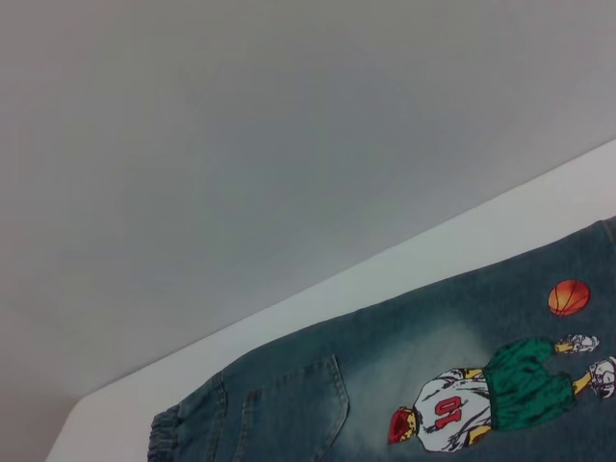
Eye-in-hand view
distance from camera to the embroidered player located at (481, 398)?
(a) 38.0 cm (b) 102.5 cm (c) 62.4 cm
a

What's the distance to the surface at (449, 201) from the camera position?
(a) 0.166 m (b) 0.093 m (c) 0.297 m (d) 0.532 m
d

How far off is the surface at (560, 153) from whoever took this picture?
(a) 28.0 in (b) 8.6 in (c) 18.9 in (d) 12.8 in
c

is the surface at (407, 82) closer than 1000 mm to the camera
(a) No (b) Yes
b

